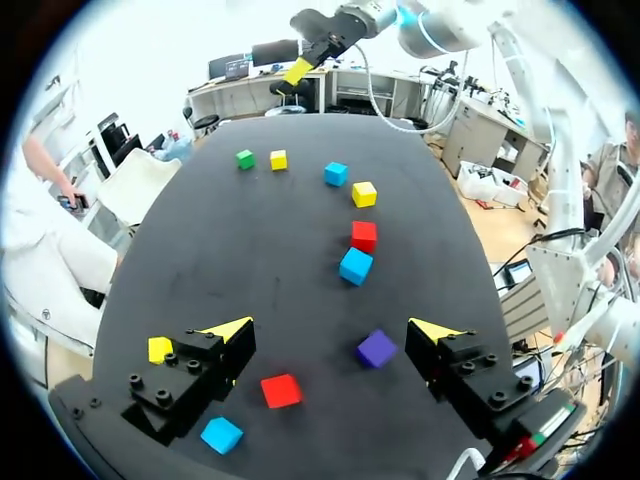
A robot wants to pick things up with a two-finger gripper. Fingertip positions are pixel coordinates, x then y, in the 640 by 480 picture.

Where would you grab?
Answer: [[323, 174], [349, 182]]

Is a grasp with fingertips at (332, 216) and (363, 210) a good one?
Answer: No

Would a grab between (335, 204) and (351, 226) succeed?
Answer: No

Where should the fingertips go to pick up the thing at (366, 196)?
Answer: [[347, 210], [382, 194]]

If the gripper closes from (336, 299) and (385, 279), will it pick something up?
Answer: No

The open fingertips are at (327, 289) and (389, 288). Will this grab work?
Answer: No

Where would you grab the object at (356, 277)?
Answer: [[336, 261], [373, 280]]

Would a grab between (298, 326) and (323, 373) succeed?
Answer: No

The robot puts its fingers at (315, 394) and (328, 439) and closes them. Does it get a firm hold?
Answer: No

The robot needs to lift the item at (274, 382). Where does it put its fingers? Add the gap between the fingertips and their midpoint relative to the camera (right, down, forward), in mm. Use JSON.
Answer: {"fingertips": [[260, 395], [308, 384]], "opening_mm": 54, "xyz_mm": [-47, 151, 177]}

